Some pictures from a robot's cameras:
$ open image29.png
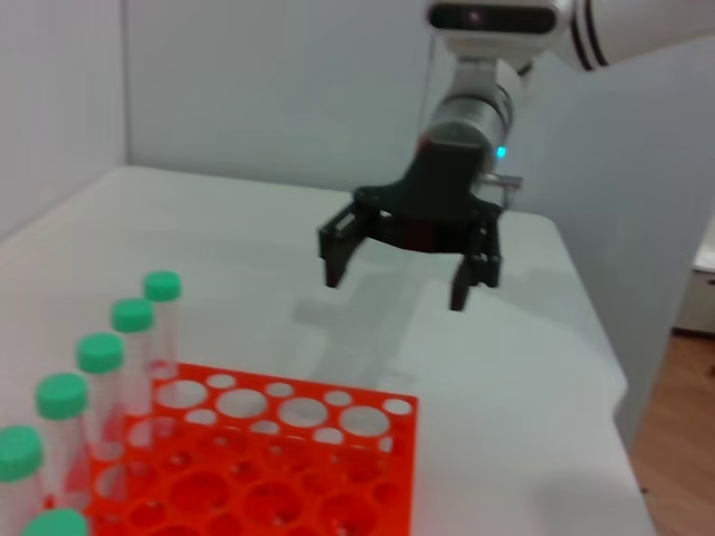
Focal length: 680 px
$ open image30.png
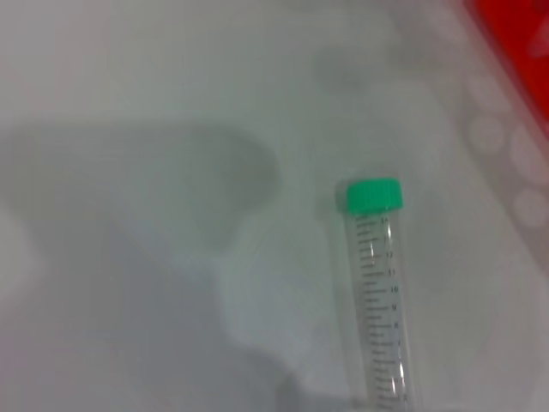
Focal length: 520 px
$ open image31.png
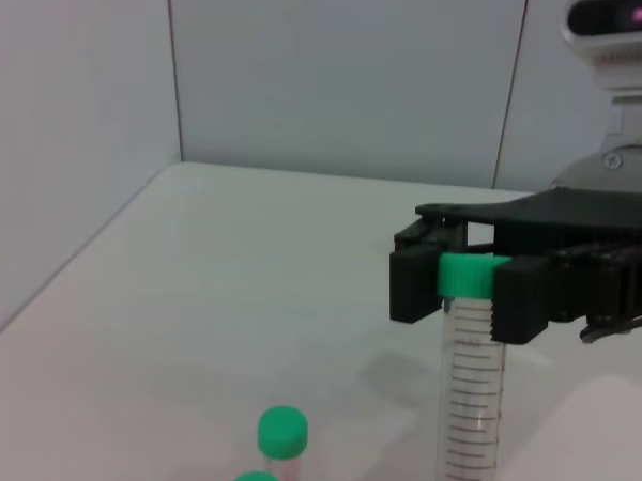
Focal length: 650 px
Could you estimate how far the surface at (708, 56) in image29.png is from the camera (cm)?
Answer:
Around 80.0 centimeters
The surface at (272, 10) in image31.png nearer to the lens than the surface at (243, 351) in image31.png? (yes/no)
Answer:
No
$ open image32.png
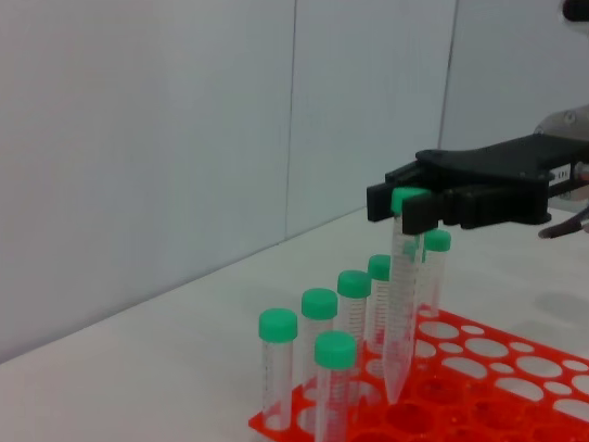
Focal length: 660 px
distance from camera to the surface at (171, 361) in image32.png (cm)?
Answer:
Around 51.5 centimeters
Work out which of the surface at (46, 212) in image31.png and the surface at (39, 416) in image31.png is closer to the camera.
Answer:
The surface at (39, 416) in image31.png
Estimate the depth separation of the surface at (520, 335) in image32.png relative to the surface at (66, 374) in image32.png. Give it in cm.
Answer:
Around 10.3 centimeters
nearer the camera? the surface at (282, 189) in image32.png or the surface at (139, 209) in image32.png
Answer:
The surface at (139, 209) in image32.png
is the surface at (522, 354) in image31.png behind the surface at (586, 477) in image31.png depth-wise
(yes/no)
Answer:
Yes
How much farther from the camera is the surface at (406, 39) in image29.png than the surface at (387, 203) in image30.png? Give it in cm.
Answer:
60.6 centimeters
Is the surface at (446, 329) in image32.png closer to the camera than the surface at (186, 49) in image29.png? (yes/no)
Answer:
Yes
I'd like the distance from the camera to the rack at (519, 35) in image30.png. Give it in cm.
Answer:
Around 21.7 centimeters
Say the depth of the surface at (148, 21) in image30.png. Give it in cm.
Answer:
Around 20.0 centimeters
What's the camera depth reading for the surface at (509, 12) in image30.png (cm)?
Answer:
Around 21.6 centimeters
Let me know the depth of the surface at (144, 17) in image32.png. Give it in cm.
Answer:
Around 52.1 centimeters
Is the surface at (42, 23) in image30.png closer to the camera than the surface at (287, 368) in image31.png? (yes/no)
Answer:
Yes
